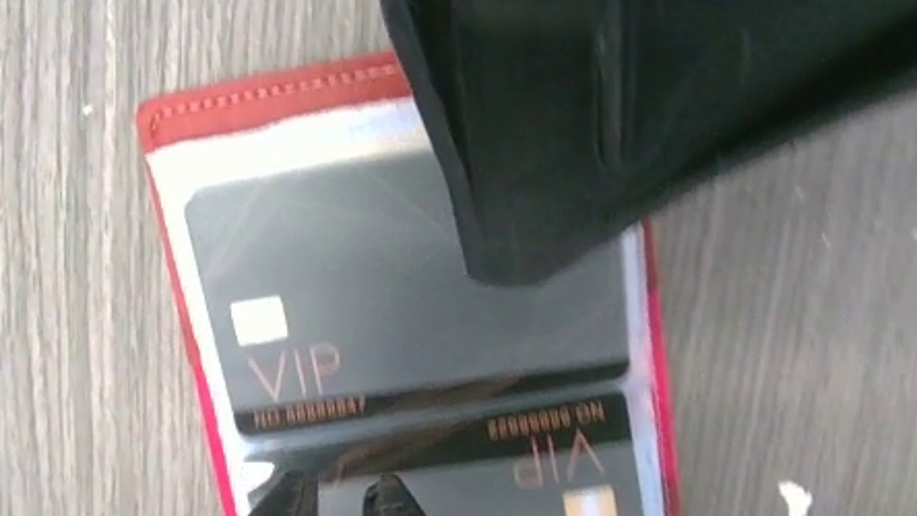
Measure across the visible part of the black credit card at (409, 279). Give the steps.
Real size: about 5.3 cm
Edge pixels: (391, 155), (429, 406)
Apparent size = sqrt((429 - 391)^2 + (406 - 155)^2) = 254 px
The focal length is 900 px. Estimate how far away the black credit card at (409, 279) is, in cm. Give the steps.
Depth = focal length * real size / apparent size = 900 * 5.3 / 254 = 18.8 cm
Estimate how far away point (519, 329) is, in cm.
18.5
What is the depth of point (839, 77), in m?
0.10
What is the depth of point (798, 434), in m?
0.20
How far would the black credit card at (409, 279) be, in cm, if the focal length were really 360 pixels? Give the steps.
Depth = focal length * real size / apparent size = 360 * 5.3 / 254 = 7.5 cm
